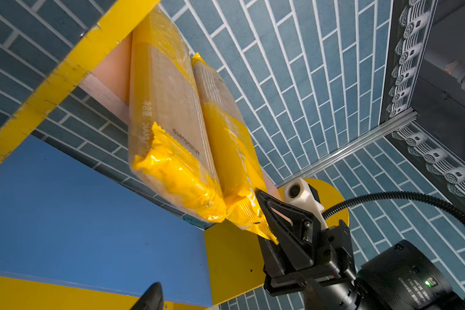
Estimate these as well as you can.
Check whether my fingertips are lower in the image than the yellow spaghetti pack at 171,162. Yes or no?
yes
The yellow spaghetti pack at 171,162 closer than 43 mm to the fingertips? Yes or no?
no
